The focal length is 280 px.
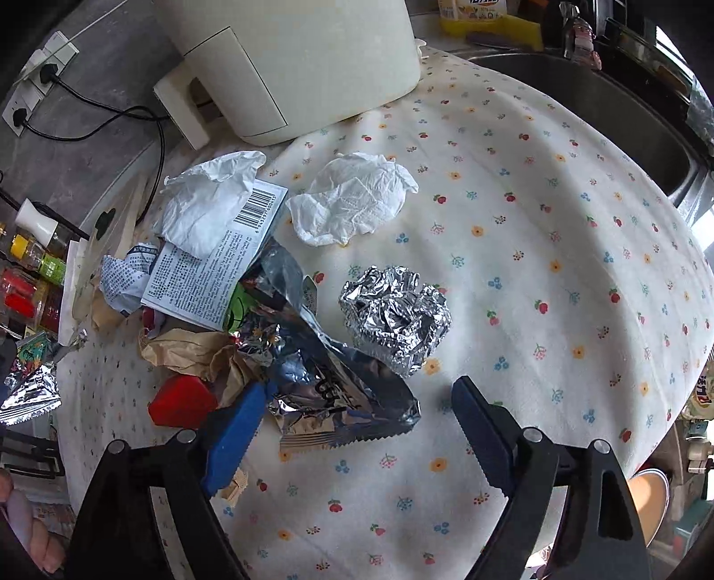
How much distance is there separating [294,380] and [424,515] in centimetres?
8.8

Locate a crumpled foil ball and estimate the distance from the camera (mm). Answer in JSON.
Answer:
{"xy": [394, 321], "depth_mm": 101}

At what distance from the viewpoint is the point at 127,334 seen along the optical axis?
200mm

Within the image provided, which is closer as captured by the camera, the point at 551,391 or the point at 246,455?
the point at 551,391

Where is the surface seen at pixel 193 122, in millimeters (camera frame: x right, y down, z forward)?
(-184, -207, 216)

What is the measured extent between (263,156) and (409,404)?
0.506 ft

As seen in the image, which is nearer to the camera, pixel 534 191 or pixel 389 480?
pixel 389 480

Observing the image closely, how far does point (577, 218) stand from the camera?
0.376 feet

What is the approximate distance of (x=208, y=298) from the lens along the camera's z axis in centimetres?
14.3

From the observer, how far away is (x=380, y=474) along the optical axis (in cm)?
10.9

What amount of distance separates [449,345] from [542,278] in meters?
0.064

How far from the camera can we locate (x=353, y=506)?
0.345 feet

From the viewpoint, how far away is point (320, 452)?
0.120 m

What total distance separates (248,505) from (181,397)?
0.073m

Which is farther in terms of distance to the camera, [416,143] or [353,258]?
[416,143]

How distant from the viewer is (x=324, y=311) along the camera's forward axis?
14.8cm

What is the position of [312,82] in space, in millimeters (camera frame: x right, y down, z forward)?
(-35, -178, 163)

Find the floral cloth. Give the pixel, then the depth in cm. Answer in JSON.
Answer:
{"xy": [536, 223], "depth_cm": 13.0}

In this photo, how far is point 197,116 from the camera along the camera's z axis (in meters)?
0.215
